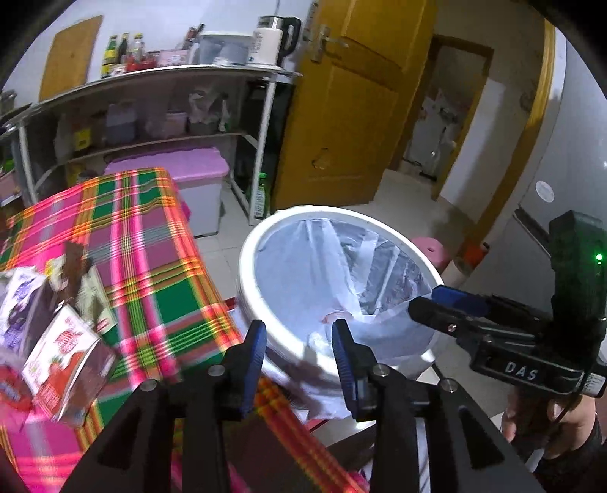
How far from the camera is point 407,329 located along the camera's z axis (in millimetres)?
280

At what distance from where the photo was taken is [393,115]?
3.643 ft

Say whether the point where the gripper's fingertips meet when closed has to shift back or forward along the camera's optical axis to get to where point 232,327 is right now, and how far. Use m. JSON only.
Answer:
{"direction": "forward", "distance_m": 0.044}

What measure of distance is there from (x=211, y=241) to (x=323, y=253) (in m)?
0.772

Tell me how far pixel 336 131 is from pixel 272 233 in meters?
0.980

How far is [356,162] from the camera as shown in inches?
48.49

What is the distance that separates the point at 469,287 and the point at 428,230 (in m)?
1.141

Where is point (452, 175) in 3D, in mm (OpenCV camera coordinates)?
(1553, -930, 1899)

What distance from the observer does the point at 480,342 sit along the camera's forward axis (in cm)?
9.1

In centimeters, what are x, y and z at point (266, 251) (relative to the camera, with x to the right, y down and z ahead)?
(-4.0, -1.6, 26.8)

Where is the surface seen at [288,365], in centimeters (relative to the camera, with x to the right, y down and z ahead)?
(-1.0, 8.0, 17.5)

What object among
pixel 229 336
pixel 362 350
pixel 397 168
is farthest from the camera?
pixel 397 168

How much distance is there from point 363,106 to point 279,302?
1.143 metres

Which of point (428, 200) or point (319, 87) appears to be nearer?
point (319, 87)

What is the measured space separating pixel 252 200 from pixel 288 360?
94.9cm

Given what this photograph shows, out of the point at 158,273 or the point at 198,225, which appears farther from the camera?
the point at 198,225

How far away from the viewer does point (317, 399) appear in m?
0.188

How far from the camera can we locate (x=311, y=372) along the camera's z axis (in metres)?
0.160

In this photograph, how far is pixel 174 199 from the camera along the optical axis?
11.00 inches

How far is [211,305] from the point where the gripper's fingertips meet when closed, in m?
0.088

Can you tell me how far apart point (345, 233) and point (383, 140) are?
1218mm

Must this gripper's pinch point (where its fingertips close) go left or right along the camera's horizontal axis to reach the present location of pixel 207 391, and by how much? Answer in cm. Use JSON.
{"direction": "left", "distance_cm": 3.0}

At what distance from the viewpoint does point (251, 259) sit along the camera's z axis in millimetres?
218

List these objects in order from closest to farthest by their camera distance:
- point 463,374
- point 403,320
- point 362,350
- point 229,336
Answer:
point 362,350 < point 229,336 < point 403,320 < point 463,374

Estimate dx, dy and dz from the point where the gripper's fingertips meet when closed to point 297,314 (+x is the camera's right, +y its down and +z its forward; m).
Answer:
(-0.004, 0.037, 0.208)

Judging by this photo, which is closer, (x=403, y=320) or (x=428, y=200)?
(x=403, y=320)

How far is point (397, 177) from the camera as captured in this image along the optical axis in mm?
2354
